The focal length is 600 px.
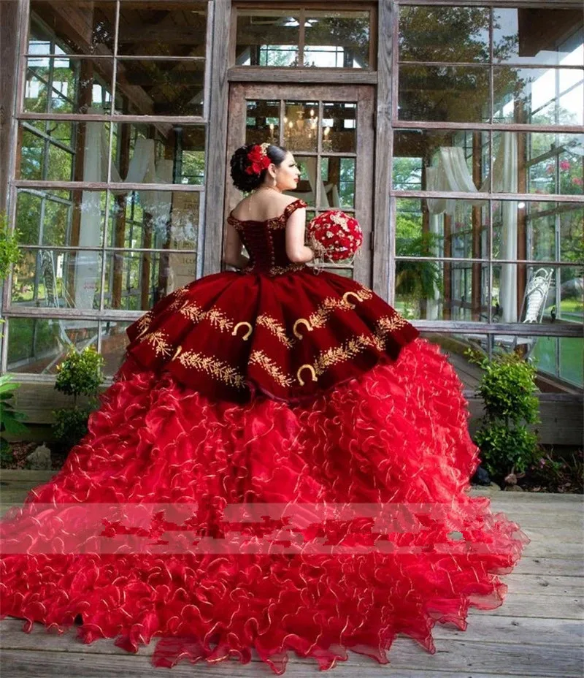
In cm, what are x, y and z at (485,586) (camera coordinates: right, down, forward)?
(62, 80, 194)

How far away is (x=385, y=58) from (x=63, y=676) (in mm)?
3545

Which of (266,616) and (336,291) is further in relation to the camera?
(336,291)

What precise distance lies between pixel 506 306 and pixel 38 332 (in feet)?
9.70

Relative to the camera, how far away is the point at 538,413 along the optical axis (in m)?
3.58

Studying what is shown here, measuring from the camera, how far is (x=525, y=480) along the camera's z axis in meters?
3.47

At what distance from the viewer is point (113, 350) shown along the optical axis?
379cm

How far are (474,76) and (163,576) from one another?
3.41m

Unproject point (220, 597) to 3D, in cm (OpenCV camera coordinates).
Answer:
(-20, 74, 171)

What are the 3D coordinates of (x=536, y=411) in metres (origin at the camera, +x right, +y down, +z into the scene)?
(1.37, 0.41, 3.38)

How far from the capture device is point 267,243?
2.62 meters

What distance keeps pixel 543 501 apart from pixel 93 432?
7.14ft

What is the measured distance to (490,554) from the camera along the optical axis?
6.98ft

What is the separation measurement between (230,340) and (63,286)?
1968 millimetres

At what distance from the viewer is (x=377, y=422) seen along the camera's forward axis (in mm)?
2123

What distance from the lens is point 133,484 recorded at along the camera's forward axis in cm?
200

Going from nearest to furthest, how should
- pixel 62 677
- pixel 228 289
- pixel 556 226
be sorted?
pixel 62 677, pixel 228 289, pixel 556 226

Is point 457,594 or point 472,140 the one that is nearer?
point 457,594

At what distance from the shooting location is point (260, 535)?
6.18 feet

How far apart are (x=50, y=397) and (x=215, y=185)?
1657 millimetres

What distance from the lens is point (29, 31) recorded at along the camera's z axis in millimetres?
3848

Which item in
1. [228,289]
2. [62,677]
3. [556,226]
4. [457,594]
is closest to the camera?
[62,677]

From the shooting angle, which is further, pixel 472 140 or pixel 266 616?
pixel 472 140
